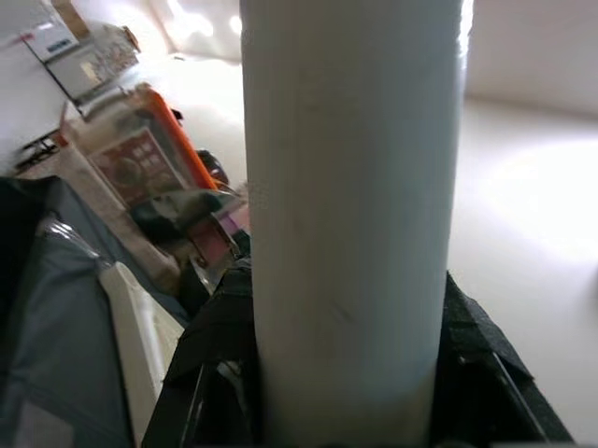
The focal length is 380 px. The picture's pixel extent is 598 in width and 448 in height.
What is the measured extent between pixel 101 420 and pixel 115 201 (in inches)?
32.43

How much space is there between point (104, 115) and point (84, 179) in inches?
8.70

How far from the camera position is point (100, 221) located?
0.799 meters

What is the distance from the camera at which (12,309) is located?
385 millimetres

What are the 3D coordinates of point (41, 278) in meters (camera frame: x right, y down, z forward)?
(-0.300, 0.062, 0.433)

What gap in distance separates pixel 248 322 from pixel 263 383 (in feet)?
0.033

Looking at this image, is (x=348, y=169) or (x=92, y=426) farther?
(x=92, y=426)

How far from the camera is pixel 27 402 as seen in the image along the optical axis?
0.980 ft

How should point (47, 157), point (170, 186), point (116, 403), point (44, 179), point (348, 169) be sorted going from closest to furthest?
point (348, 169)
point (116, 403)
point (44, 179)
point (47, 157)
point (170, 186)

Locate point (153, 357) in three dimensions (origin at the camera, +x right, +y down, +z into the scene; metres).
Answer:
(-0.196, 0.177, 0.498)

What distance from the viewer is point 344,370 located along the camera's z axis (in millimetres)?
55

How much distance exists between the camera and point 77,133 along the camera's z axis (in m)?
1.058

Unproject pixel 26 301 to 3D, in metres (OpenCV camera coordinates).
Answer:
(-0.286, 0.080, 0.389)

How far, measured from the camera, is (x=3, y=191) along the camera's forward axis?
724 mm

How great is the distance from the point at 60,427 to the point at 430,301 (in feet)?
1.229

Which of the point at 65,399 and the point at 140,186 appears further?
the point at 140,186

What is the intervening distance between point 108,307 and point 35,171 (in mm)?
603

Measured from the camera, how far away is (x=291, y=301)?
0.183ft

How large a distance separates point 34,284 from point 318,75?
1.583 feet

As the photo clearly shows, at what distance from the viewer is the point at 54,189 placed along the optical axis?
2.314 ft

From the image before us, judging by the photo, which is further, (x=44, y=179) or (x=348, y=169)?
(x=44, y=179)

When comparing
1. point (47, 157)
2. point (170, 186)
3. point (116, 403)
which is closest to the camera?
point (116, 403)

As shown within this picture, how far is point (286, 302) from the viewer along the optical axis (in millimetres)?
56
